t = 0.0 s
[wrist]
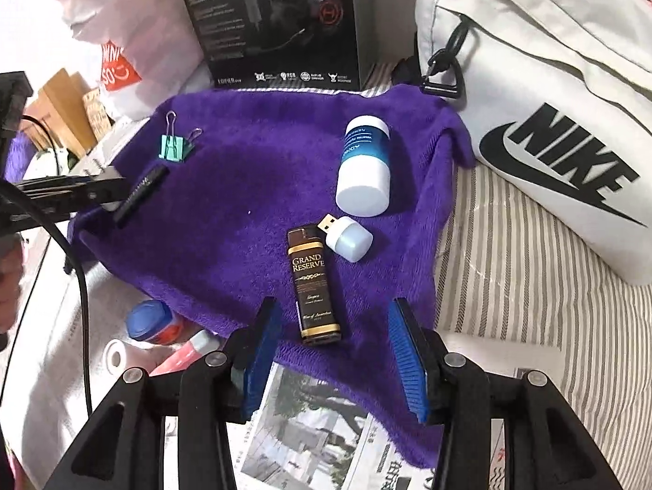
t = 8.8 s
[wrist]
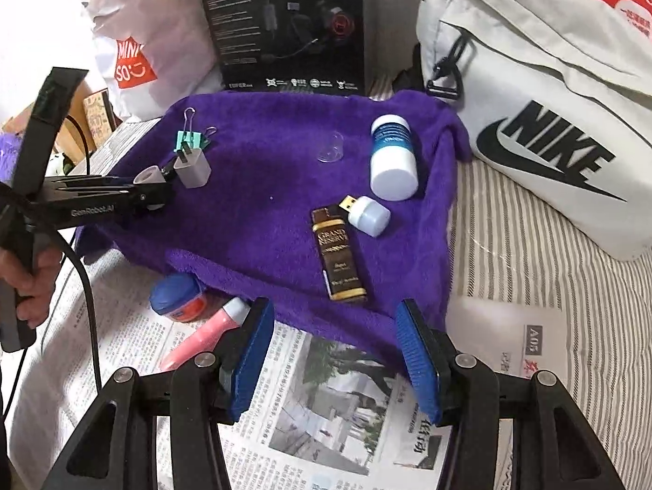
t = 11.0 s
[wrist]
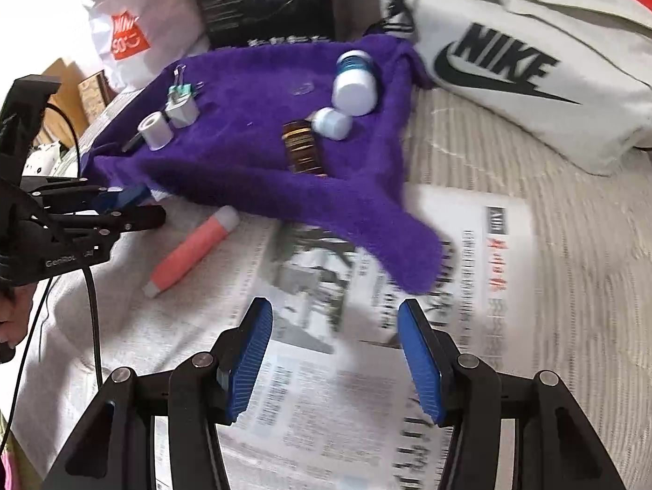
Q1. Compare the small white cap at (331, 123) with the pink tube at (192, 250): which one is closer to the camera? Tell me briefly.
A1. The closer one is the pink tube.

